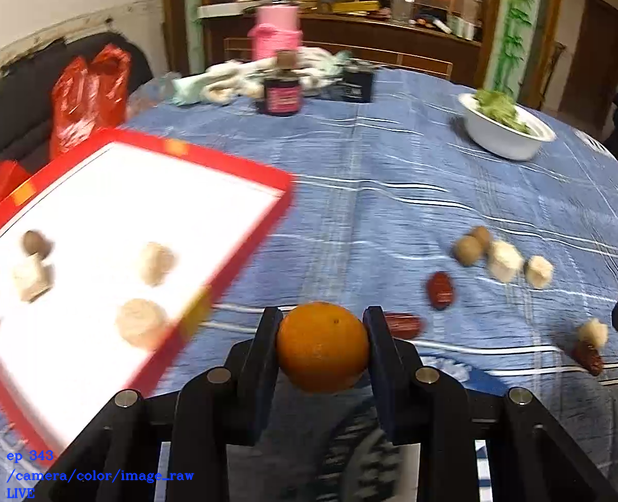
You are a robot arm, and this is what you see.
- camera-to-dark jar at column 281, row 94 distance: 0.376 meters
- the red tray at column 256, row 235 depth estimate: 0.212 meters
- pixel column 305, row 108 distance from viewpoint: 0.405 meters
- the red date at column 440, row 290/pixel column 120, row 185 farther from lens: Pixel column 120, row 185
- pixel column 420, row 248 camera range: 0.229 meters
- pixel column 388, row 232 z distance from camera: 0.240 meters
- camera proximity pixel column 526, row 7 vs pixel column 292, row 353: Pixel column 292, row 353
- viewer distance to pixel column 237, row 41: 1.145 meters
